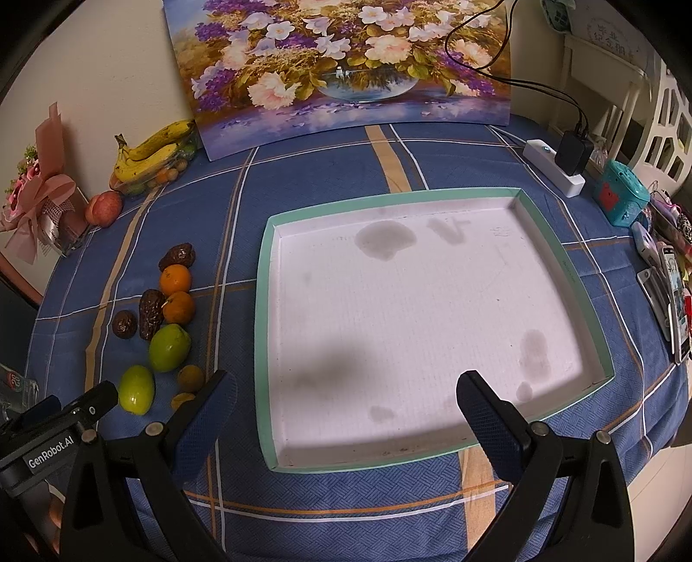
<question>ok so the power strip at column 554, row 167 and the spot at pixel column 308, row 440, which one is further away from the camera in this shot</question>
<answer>The farther one is the power strip at column 554, row 167.</answer>
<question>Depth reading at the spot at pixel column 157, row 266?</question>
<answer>That's 291 millimeters.</answer>
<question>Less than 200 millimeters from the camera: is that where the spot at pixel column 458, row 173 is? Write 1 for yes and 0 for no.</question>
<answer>0</answer>
